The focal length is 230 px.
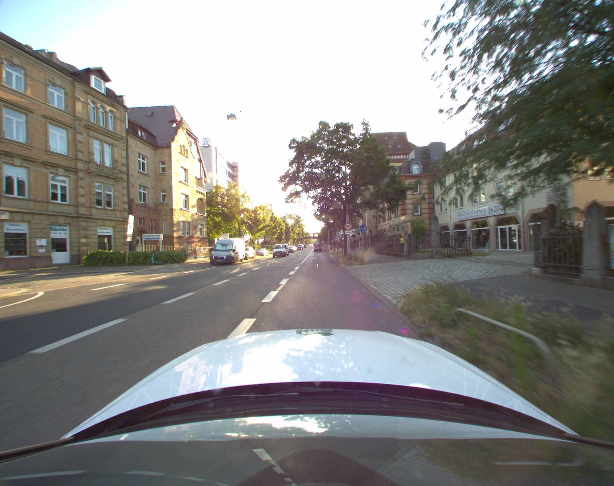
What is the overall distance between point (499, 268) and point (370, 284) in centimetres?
527

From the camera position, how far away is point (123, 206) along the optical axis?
23.0 meters

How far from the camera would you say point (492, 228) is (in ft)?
75.4

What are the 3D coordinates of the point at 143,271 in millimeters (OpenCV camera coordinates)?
(-12396, 2153, 16998)

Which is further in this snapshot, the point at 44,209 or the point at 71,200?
the point at 71,200

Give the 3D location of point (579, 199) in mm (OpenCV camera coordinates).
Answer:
(18224, -2822, 15620)

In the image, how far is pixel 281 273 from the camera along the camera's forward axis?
12.1 meters

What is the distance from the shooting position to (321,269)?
14039 millimetres

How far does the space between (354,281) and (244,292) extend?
13.8ft

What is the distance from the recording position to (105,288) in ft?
31.6

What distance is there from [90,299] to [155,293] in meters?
1.82

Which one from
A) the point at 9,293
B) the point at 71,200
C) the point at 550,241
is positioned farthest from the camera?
the point at 71,200

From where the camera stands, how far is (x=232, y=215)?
4500cm

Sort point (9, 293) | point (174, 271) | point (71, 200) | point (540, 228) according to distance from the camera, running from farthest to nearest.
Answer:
1. point (71, 200)
2. point (174, 271)
3. point (9, 293)
4. point (540, 228)

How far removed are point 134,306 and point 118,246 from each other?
71.3 feet

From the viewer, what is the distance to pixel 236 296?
685cm

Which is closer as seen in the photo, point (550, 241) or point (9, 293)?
point (550, 241)

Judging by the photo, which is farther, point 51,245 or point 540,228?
point 51,245

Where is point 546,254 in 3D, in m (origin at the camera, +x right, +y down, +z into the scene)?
(7.15, 0.37, 6.98)

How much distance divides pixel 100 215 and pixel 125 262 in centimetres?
575

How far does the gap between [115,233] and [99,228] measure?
129 cm

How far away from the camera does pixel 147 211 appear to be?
26.1 meters

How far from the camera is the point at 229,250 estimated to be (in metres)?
21.9
